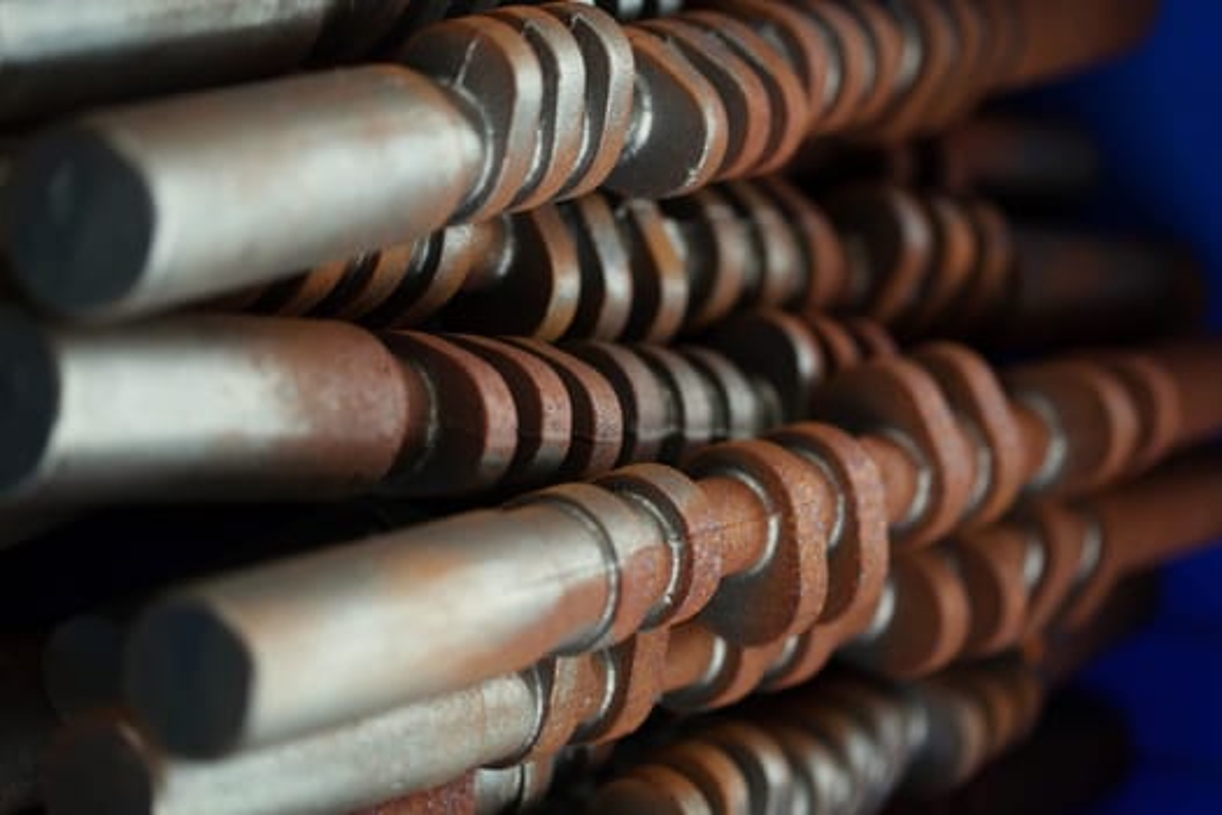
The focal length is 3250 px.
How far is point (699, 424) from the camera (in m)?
0.902
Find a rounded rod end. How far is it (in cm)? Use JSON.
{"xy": [189, 674], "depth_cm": 69.2}
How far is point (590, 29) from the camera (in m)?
0.799
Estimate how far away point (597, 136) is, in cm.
80.1
